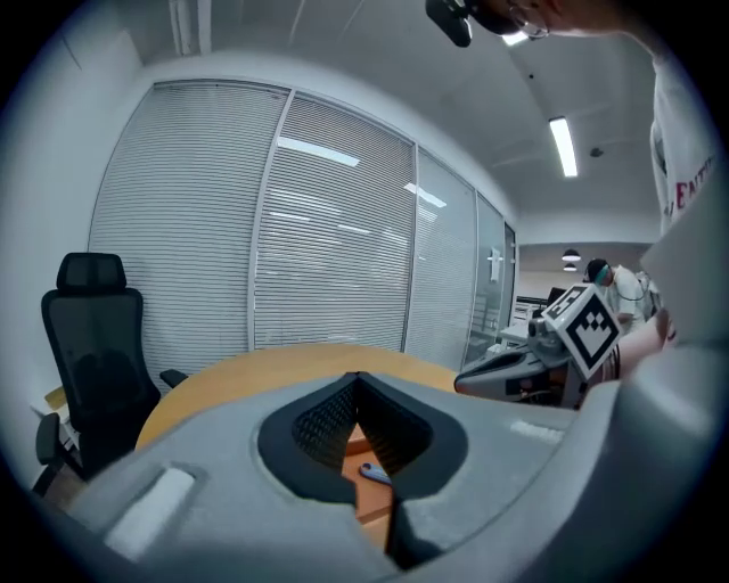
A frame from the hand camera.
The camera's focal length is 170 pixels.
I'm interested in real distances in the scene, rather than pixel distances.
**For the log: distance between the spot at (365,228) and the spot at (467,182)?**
1.66 m

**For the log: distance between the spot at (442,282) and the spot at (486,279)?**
1.10 m

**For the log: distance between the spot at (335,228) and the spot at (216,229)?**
0.66 m

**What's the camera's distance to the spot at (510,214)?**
2.59 m

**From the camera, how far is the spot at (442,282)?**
1.55 m

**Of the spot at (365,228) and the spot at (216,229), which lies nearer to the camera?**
the spot at (216,229)

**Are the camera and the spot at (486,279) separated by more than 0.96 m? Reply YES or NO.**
YES

